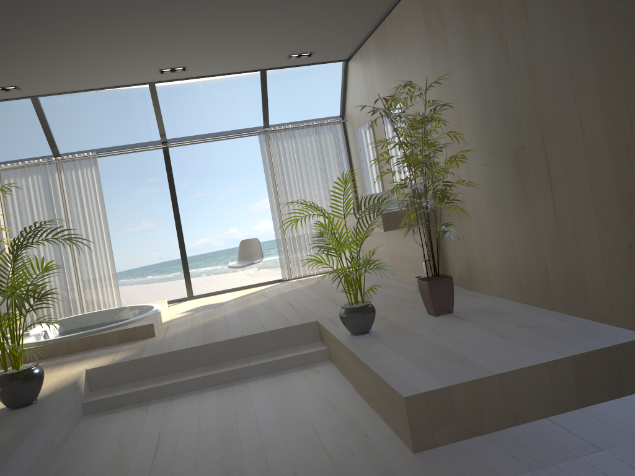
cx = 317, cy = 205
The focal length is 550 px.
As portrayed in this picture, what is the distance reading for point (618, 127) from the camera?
9.15 ft

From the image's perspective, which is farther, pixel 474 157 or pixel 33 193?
pixel 33 193

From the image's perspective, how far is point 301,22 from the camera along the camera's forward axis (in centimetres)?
542

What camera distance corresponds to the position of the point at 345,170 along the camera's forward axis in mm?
7666

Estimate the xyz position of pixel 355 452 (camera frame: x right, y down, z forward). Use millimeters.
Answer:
(180, 1191, 2638)

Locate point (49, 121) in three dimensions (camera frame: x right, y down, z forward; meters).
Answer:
(-7.75, -2.41, 15.86)

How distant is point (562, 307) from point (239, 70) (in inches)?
186

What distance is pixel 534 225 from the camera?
3657 mm

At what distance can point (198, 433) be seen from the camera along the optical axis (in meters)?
3.22

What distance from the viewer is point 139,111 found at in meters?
17.1

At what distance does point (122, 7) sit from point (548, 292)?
3.82 metres

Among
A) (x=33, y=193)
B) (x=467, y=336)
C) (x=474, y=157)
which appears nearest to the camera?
(x=467, y=336)

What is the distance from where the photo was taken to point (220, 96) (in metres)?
17.6

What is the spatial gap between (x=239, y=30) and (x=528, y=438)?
170 inches

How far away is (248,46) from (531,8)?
10.9 ft

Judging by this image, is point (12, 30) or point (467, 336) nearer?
point (467, 336)

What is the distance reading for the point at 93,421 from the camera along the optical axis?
377cm

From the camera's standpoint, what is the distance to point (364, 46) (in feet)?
21.0

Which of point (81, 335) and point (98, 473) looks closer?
point (98, 473)

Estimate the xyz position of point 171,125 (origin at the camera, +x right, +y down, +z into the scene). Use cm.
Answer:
(-460, -251, 1730)

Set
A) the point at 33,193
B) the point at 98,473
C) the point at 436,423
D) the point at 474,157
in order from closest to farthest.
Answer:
1. the point at 436,423
2. the point at 98,473
3. the point at 474,157
4. the point at 33,193

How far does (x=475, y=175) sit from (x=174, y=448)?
9.45ft

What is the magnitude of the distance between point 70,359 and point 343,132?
448 cm
